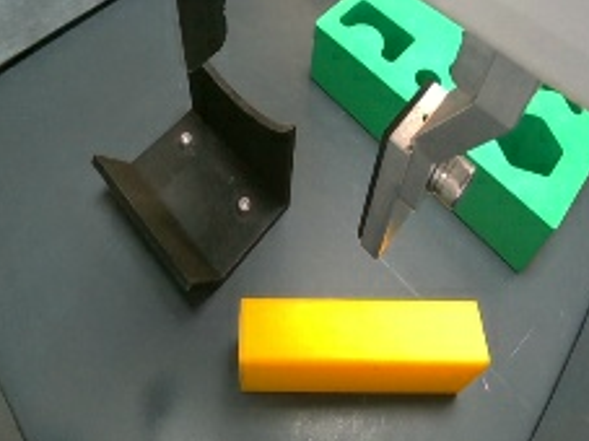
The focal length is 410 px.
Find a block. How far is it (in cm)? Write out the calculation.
Location: (393, 346)
Endpoints: (240, 346), (486, 346)
Span in the image = 486 − 240 = 246 px
Physical span ≈ 14.8 cm
Distance = focal length × physical span ÷ span in the image = 410 × 14.8 ÷ 246 = 24.7 cm
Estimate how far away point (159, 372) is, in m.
0.283
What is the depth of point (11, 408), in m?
0.272
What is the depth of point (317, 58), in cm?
39.0
